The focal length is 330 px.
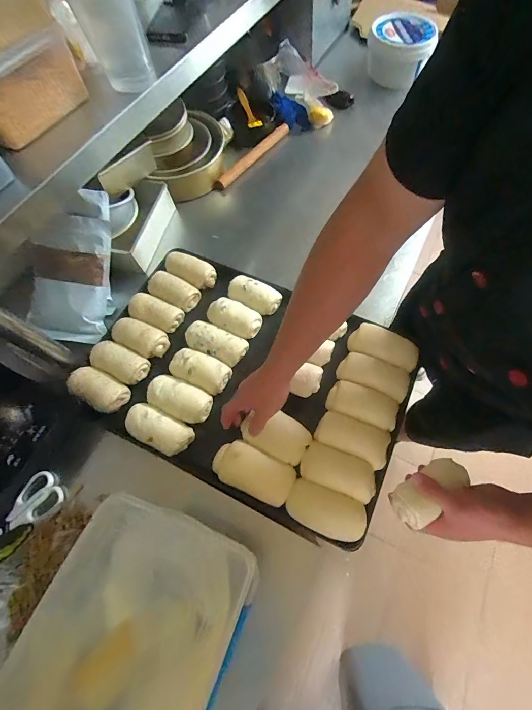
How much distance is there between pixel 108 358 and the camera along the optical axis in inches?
26.10

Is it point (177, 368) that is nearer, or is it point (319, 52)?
point (177, 368)

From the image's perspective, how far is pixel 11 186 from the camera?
0.47m

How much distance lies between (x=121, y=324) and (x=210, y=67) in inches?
20.10

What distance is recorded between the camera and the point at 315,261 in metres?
0.41

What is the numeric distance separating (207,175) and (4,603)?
2.887 ft

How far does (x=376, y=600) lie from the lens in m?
1.13

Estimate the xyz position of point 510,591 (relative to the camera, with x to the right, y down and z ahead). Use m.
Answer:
(1.003, 0.957, 1.266)

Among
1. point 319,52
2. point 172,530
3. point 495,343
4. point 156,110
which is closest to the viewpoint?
point 495,343

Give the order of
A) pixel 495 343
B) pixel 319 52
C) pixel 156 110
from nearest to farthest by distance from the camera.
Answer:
pixel 495 343, pixel 156 110, pixel 319 52

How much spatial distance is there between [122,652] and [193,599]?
0.284 feet

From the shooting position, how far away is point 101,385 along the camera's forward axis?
642 mm

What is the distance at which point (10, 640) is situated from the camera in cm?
53.0

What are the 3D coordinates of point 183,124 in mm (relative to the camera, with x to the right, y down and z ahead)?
(-194, -560, 803)

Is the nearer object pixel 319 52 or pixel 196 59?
pixel 196 59

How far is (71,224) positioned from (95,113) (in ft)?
0.74

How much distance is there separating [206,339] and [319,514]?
371mm

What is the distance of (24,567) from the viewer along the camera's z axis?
1.878 ft

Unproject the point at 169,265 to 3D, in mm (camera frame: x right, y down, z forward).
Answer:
(-198, -196, 727)

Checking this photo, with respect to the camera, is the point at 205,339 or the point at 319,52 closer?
the point at 205,339

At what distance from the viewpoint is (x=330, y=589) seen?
1.11 meters

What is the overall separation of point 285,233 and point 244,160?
209mm

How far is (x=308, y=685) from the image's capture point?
1.04m
